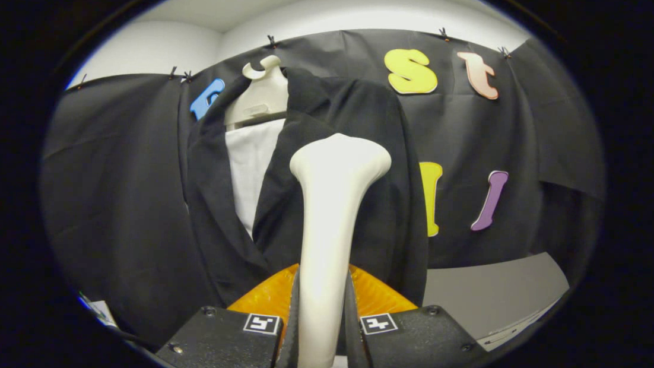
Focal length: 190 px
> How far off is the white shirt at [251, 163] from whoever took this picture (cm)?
26.3
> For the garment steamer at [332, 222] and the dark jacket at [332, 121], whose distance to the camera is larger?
dark jacket
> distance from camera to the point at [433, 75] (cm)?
50.8
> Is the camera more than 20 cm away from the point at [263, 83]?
yes
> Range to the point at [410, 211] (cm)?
24.5
